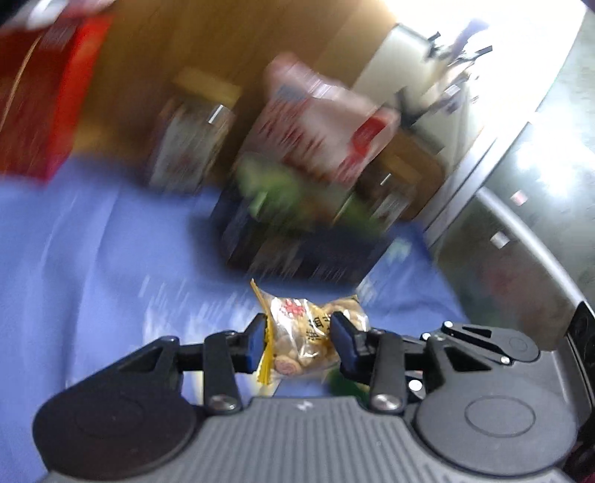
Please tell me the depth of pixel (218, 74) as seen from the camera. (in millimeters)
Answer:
320 millimeters
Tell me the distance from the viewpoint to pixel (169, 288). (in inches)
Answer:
8.6 inches
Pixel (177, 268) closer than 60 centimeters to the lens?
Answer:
Yes
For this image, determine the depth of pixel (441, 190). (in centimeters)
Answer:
67.2 centimeters
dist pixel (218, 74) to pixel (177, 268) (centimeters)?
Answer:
28.0 centimeters
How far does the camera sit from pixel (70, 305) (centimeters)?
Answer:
14.6 centimeters
